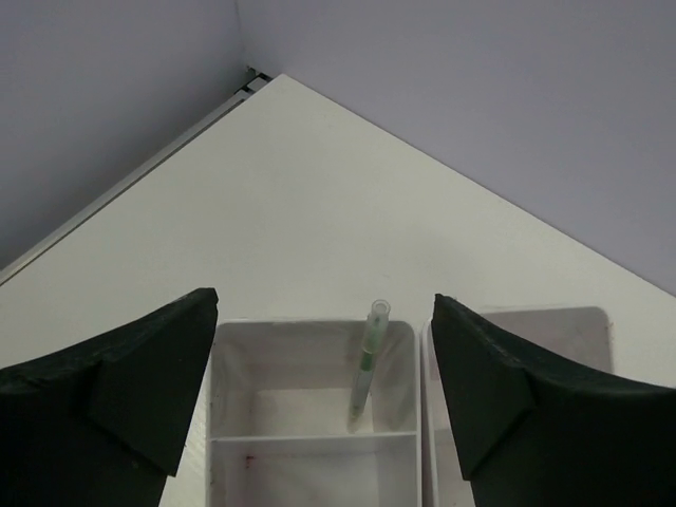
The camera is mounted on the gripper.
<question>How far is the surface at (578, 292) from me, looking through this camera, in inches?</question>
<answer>14.2 inches</answer>
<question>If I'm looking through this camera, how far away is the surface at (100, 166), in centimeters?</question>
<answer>40.1 centimeters</answer>
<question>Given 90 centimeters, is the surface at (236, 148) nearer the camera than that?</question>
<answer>Yes</answer>
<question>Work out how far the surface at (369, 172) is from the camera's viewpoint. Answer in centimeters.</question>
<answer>41.0 centimeters</answer>
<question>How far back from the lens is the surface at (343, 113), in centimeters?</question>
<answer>44.9 centimeters</answer>
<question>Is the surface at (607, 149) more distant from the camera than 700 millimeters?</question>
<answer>No</answer>
